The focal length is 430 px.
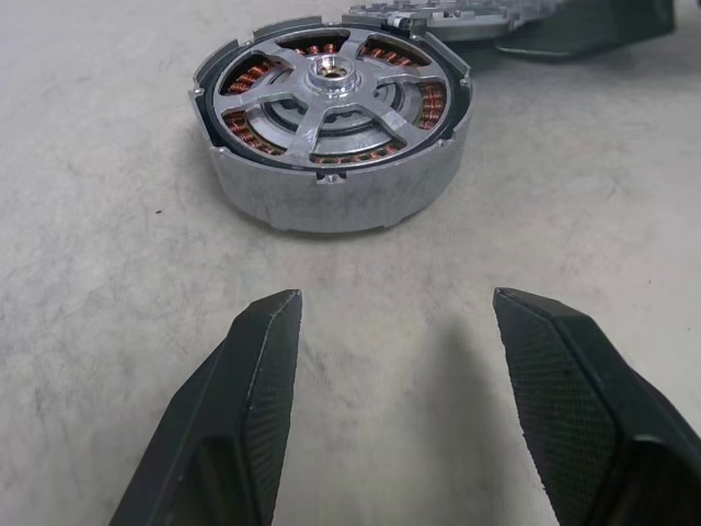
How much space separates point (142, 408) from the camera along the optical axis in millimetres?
90

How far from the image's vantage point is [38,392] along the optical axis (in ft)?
0.314

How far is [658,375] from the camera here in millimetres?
86

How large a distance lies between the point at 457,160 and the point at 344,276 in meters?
0.047

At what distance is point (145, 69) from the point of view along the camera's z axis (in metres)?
0.167

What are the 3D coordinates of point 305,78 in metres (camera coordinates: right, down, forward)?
(-0.012, -0.054, 0.122)

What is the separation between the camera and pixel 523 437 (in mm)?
81

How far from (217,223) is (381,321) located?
0.185 ft

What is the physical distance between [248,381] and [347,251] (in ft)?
0.183

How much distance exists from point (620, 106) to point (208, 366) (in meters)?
0.157

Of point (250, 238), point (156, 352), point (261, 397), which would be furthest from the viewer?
point (250, 238)

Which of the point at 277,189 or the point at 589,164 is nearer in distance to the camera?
the point at 277,189

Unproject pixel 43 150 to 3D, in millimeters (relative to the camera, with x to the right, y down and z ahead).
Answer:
(-101, -39, 142)

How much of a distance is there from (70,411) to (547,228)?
0.411 ft

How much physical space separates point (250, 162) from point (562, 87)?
12.0cm

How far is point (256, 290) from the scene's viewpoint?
0.108 m

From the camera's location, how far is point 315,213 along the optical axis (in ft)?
0.362

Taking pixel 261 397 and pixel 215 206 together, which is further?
pixel 215 206

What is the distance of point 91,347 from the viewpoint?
0.102 meters

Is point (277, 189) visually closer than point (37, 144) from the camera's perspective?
Yes

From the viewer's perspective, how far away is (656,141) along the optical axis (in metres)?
0.138

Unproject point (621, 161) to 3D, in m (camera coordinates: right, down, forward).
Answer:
(0.086, -0.033, 0.134)

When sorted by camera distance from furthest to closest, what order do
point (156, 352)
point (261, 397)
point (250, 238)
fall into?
point (250, 238) → point (156, 352) → point (261, 397)
